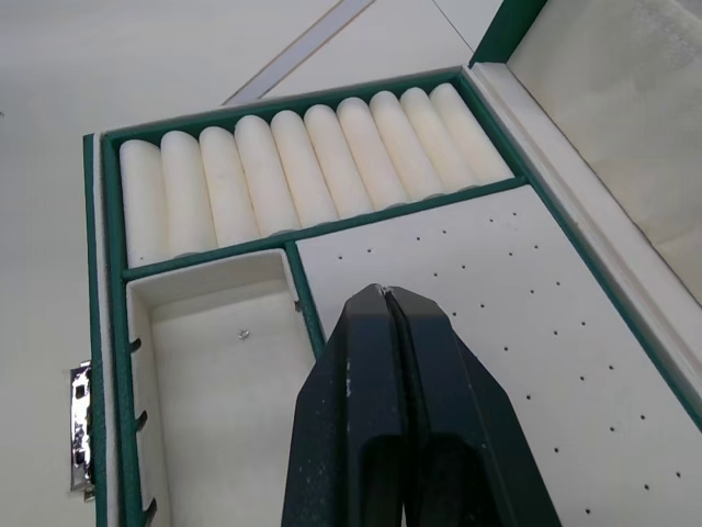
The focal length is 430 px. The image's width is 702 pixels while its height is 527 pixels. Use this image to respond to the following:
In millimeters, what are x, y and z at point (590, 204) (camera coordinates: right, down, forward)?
(88, -21, 157)

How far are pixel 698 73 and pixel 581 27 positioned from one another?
50 mm

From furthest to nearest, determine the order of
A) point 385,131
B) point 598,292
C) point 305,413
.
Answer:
point 385,131 → point 598,292 → point 305,413

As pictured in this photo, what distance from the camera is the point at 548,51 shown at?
0.18 meters

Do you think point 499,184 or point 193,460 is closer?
point 193,460

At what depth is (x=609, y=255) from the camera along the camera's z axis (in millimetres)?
146

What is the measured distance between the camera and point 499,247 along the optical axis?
142mm

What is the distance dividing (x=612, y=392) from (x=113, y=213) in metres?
0.16

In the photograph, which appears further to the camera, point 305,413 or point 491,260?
point 491,260

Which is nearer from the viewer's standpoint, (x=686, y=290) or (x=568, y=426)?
(x=568, y=426)

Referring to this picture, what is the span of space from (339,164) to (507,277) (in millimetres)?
74

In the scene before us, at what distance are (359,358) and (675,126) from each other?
0.491 feet

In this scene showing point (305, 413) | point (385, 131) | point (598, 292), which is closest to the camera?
point (305, 413)

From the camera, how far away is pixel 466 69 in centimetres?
19.6

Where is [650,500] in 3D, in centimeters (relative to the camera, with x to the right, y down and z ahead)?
(7.3, 5.8, 10.3)

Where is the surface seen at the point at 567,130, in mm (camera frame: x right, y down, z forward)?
(91, -55, 178)

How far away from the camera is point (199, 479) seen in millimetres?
118

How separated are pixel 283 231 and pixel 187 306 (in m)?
0.04

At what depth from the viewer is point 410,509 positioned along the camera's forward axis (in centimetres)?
6.1

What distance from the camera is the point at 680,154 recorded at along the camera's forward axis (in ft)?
0.47

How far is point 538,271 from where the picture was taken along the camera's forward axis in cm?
13.7

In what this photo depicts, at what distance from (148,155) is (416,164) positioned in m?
0.10

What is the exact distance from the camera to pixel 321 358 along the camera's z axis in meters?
0.07
